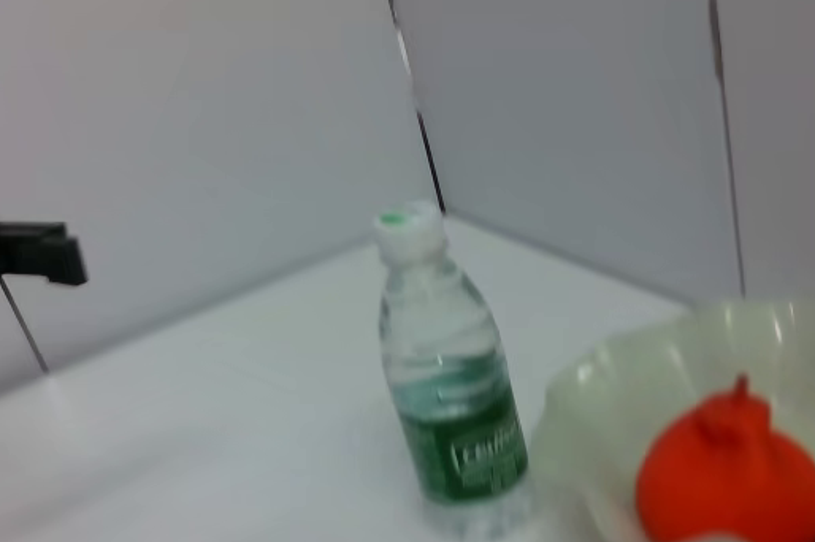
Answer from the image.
Which is more compact in actual size, the bottle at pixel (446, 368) or the white cap at pixel (408, 232)?
the white cap
I need the image direction: is the white cap at pixel (408, 232) up or down from the bottle in this shot?
up
in the photo, does the green label have to go down or up to get to the bottle?
up
